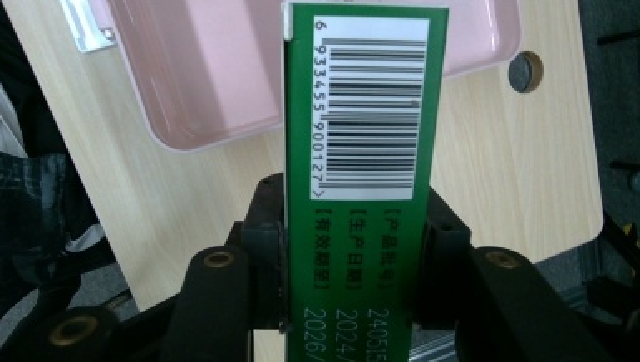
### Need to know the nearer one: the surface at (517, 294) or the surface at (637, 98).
surface at (517, 294)

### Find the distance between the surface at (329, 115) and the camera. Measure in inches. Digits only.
2.7

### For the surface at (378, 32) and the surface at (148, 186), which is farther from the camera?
surface at (148, 186)

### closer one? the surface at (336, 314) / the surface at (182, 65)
surface at (336, 314)

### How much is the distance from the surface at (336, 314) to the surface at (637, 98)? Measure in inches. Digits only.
64.8

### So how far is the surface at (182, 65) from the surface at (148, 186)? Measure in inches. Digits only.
5.1

